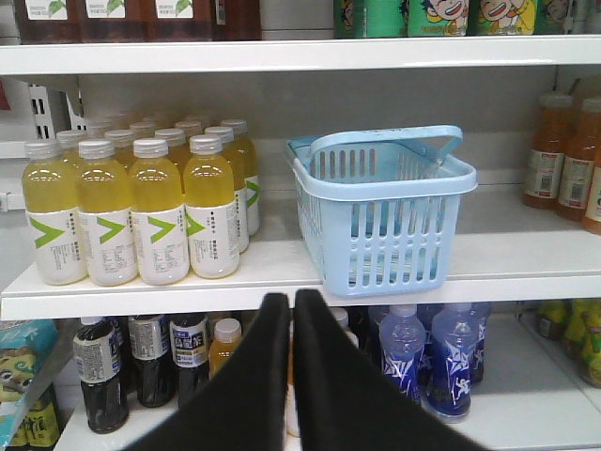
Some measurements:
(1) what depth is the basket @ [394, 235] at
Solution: 53.4 cm
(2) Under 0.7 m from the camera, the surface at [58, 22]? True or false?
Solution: true
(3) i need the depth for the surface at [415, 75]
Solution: 85.8 cm
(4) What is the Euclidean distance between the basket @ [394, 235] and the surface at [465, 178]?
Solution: 9.9 cm
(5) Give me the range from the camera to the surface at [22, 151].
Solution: 85.6 cm
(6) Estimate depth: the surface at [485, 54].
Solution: 50.4 cm
